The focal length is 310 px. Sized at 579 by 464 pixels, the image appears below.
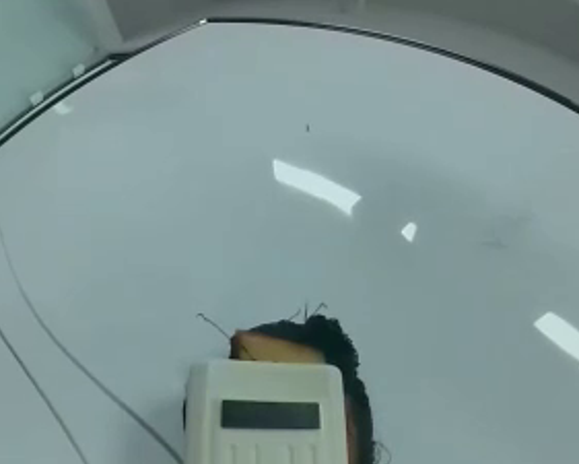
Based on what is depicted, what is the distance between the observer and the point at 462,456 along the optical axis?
0.09 metres

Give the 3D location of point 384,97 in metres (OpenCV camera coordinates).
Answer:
(0.082, -0.119, 0.280)

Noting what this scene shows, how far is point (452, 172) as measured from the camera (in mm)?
205

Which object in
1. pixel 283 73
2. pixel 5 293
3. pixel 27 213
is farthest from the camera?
pixel 283 73

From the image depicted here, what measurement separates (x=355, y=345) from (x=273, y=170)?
131mm

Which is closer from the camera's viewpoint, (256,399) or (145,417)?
(256,399)

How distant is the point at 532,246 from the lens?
0.526ft

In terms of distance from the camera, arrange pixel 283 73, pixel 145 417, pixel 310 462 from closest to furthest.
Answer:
pixel 310 462 → pixel 145 417 → pixel 283 73

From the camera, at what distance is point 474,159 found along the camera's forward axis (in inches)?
8.47

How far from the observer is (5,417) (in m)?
0.11

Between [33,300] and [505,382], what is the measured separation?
0.861 ft

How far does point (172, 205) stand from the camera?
0.20 meters

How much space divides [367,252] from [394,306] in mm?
33

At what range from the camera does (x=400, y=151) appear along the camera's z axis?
0.726 feet

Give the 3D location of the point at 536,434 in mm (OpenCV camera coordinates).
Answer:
(107, 73, 93)

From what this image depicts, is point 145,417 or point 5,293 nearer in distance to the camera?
point 145,417

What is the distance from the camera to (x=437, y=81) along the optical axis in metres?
0.31

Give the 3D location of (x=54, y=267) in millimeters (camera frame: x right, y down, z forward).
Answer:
(-154, 13, 175)

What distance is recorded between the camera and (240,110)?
0.28 m

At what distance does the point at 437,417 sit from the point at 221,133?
9.56 inches

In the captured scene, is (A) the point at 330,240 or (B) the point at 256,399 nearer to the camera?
(B) the point at 256,399

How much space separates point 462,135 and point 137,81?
37.3cm

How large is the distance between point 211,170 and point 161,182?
36 millimetres
